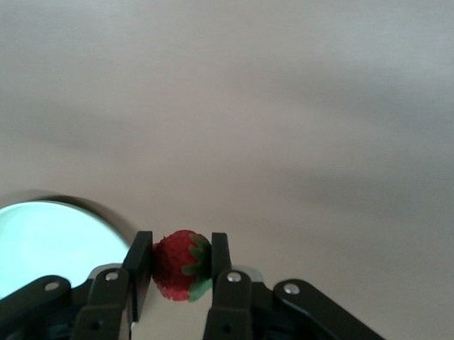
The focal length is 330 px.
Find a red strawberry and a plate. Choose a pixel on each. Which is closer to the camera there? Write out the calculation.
Red strawberry: at (179, 264), depth ≈ 14.3 cm
Plate: at (41, 249), depth ≈ 38.0 cm
Comparison: 14.3 < 38.0
Closer: red strawberry
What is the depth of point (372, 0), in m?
0.28
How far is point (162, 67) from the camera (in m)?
0.31
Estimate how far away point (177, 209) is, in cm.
35.3
